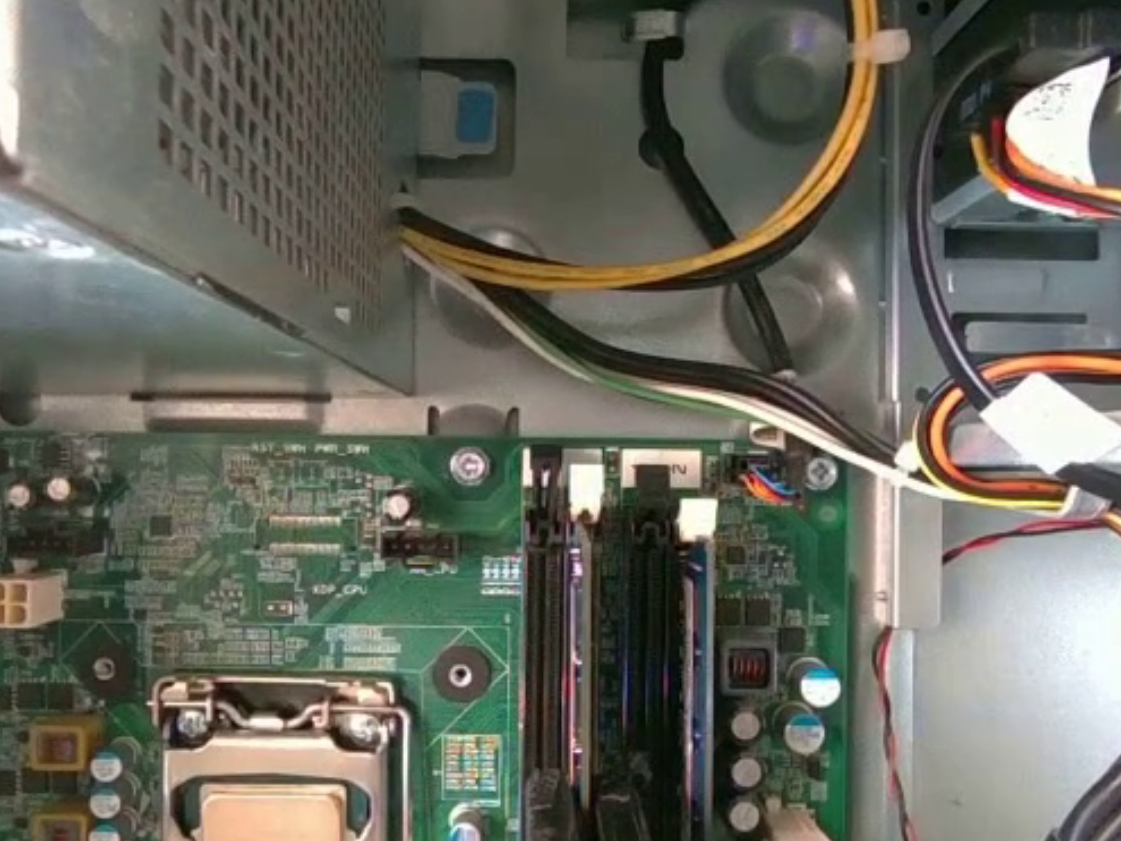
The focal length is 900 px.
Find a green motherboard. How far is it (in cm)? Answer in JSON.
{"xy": [259, 561], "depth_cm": 18.8}
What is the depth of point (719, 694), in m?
0.179
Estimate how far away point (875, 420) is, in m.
0.195
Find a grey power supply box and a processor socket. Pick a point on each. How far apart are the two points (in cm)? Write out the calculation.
Grey power supply box: pixel (189, 130), depth ≈ 7.0 cm
Processor socket: pixel (268, 835), depth ≈ 18.1 cm
Offset in the image plane ≈ 10.5 cm
Depth offset = 18.1 − 7.0 = 11.1 cm
Straight-line distance = √(offset in the image plane² + depth offset²) = √(10.5² + 11.1²) = 15.3 cm
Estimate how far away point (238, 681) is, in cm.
18.4
